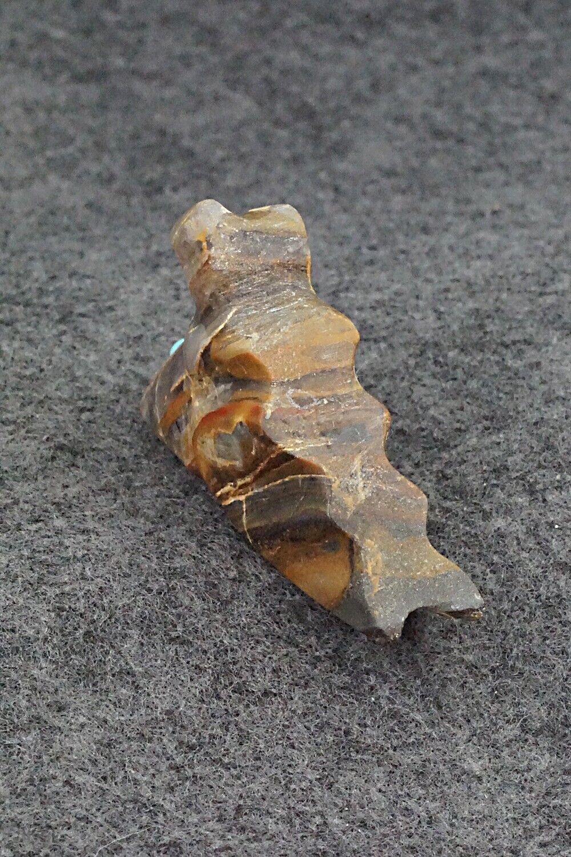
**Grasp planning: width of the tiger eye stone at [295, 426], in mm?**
18 millimeters.

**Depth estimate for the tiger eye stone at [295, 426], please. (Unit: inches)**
5.4 inches.

